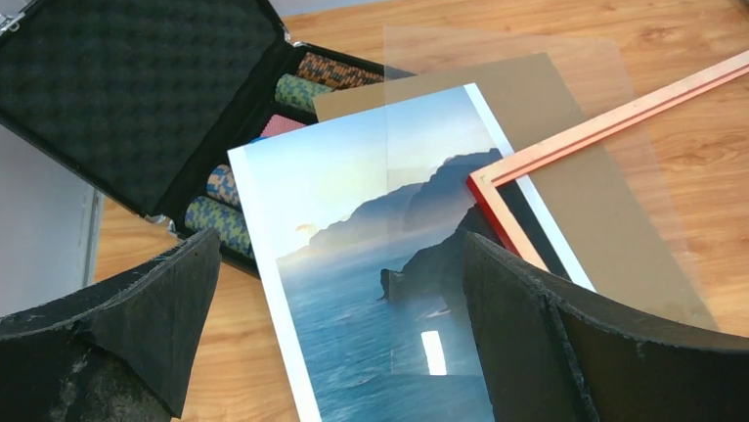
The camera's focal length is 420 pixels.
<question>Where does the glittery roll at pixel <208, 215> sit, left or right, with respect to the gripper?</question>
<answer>left</answer>
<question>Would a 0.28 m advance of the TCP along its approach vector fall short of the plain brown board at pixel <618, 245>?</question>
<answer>No.</answer>
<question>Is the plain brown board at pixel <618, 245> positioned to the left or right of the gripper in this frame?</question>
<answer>right</answer>
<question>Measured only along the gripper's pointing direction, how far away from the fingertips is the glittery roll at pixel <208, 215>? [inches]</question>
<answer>6.9</answer>
